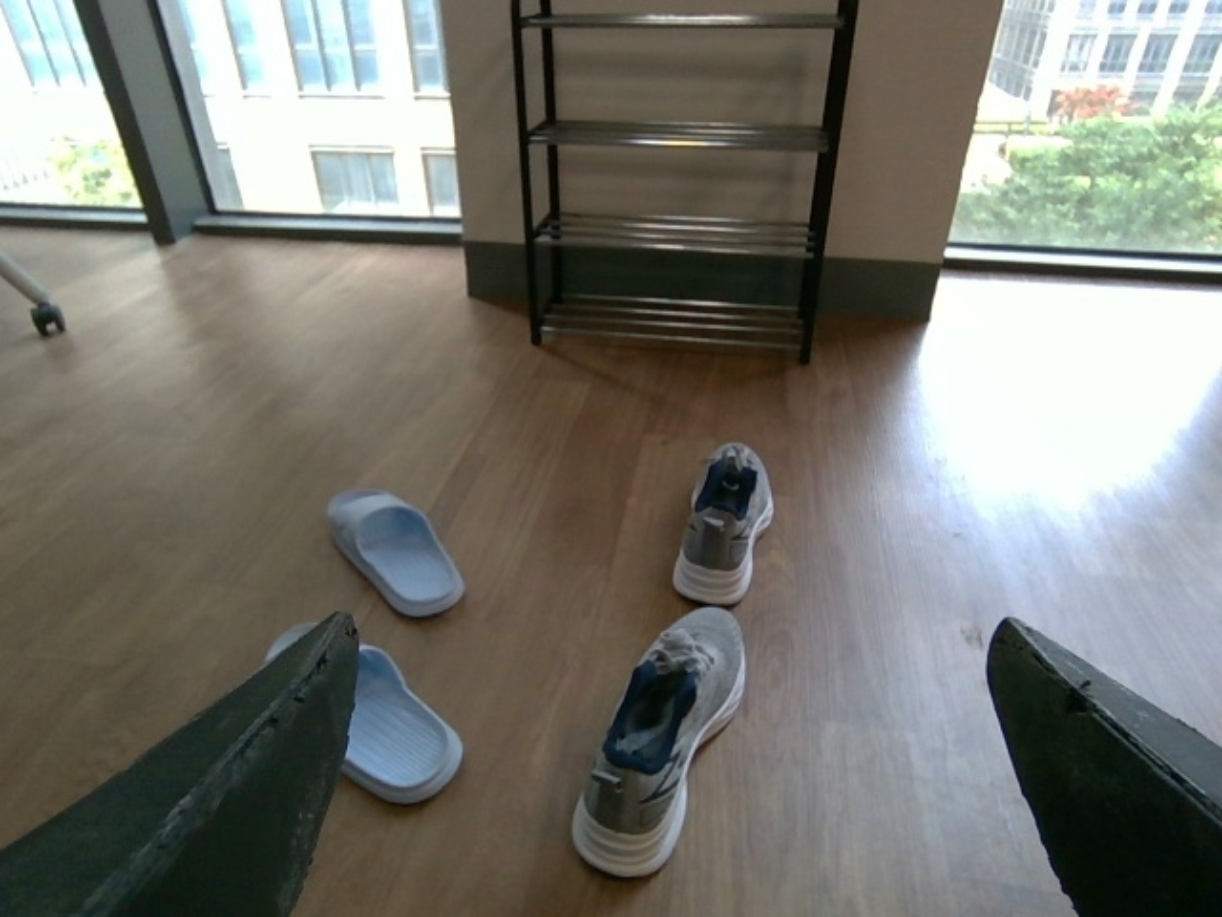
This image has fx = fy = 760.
Compared with the pale blue slide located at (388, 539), does the sneaker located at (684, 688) have more room between it and the photo's bottom edge?

no

Would turning the camera left swing it toward or away from the pale blue slide?

toward

Which would a vertical shutter slit moving right-to-left across the frame expose first, the pale blue slide or the sneaker?

the sneaker

Which of the pale blue slide or the sneaker survives longer if the picture is cropped downward from its top?

the sneaker

